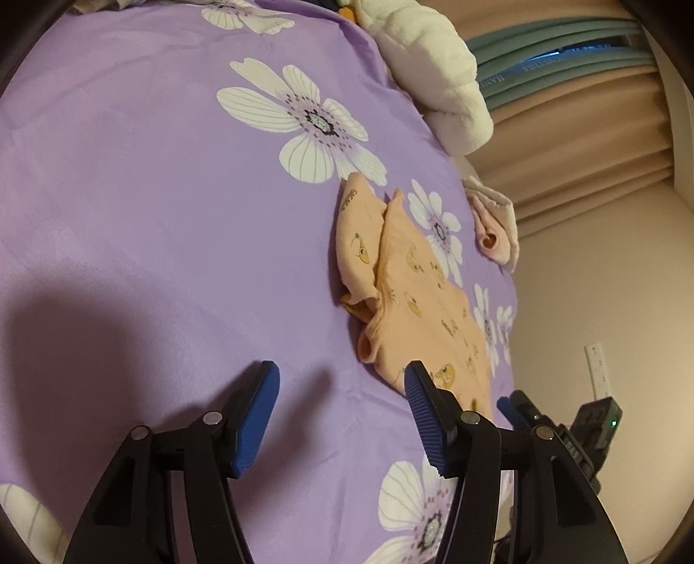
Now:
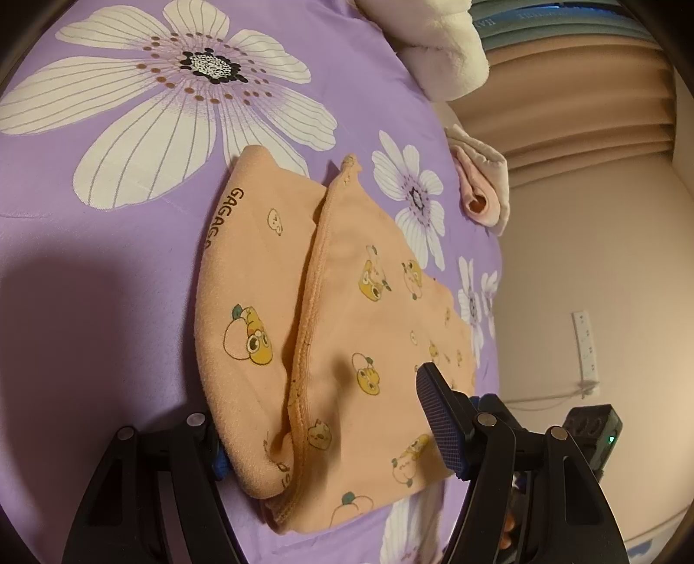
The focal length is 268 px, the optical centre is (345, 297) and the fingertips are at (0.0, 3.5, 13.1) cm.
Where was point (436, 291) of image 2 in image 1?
[455, 293]
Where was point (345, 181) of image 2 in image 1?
[396, 203]
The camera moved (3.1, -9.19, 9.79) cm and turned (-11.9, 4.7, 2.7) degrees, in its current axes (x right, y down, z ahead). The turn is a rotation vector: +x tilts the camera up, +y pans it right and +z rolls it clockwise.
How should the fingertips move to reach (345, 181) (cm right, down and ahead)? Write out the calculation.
Same point in image 1: (396, 203)
Lens distortion: small
Corrected for the turn = (396, 203) rotated by (11.9, -4.7, -2.7) degrees = (371, 134)
Parallax in y = 134 − 181 = -47 px
Pixels from centre = 134 − 297 = -163 px
Depth = (focal length × move down − pixels from centre × move ahead) ÷ parallax = (268 × (-9.19) − (-163) × 9.79) ÷ (-47) = (-2462.92 − (-1595.77)) ÷ (-47) = -867.15 ÷ (-47) = 18.4 cm
Right of the camera ≈ 0.0 cm
Down from the camera ≈ -8.5 cm
From the fingertips = (right, down, depth) − fingertips = (0.0, -8.5, 18.4) − (0.0, 3.5, 13.1) = (0.0, -12.0, 5.3) cm
Between the fingers? no
